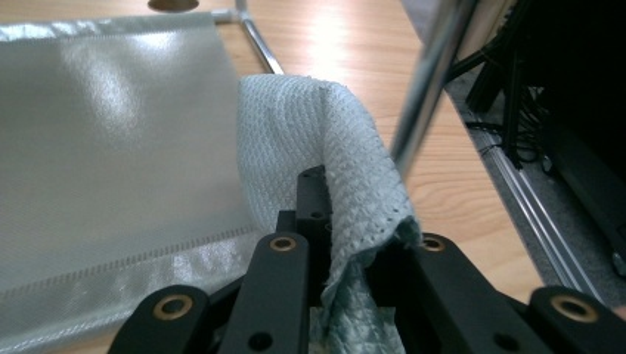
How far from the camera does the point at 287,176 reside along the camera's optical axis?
4.38 inches

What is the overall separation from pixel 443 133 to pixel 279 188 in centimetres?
14.9

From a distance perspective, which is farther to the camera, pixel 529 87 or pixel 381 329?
pixel 529 87

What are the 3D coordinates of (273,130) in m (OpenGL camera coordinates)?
(-0.013, 0.016, -0.111)

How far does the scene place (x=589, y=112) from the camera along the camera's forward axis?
1.006 metres

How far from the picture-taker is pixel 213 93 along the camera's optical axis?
0.739 feet

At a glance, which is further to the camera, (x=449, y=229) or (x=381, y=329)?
(x=449, y=229)

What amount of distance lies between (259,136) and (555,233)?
1.191 meters

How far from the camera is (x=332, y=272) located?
76 mm

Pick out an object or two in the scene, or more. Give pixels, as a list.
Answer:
- cloth [325, 139]

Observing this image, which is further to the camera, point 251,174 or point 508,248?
point 508,248

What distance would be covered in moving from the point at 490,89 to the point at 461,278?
4.867 feet

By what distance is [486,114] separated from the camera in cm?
137.2

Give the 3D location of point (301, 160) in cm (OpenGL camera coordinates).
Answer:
(-0.3, 0.6, -10.7)

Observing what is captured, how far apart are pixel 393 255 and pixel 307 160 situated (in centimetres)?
4.4

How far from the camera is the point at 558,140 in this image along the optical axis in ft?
3.651

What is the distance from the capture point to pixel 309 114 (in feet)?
0.339

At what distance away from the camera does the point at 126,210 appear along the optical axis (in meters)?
0.154
